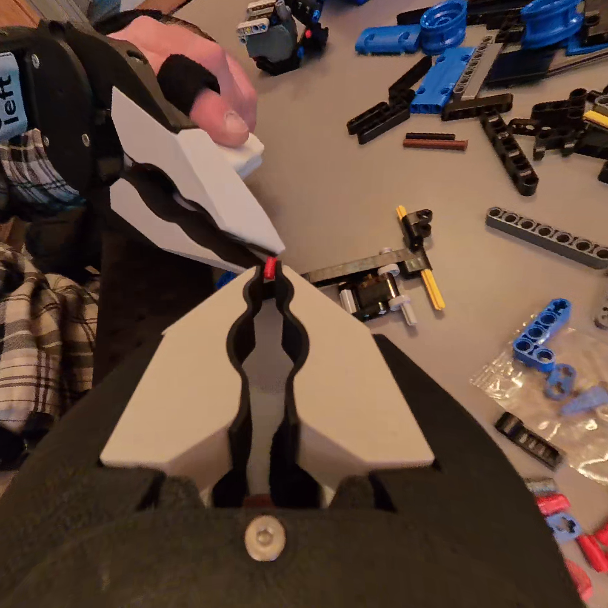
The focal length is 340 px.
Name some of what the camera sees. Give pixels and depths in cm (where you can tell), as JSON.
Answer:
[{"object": "grey beam", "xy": [550, 237], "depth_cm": 17.6}, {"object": "small red pin", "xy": [270, 269]}, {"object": "plastic bag", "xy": [590, 414], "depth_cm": 14.6}, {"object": "yellow axle", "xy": [434, 290], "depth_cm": 18.3}]

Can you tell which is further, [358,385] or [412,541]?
[358,385]

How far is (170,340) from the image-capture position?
89mm

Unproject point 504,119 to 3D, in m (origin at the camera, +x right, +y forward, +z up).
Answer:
(0.122, 0.225, 0.114)

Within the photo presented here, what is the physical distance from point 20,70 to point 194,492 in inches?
8.69

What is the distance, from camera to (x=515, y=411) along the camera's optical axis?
0.155 m

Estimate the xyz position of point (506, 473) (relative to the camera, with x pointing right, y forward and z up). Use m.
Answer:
(0.036, 0.066, -0.031)

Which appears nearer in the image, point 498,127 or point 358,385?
point 358,385

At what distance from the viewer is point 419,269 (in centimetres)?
19.0

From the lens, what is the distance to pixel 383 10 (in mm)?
328

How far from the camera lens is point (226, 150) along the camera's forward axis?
0.167 metres

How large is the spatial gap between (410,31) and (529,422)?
29.5 centimetres

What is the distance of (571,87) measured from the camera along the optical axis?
8.61 inches

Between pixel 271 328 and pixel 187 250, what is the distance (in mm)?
74

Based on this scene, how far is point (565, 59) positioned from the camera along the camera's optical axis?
229 mm

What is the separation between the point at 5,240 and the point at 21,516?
389mm

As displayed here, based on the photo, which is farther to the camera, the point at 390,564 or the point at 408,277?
the point at 408,277

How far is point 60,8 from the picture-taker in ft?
11.221
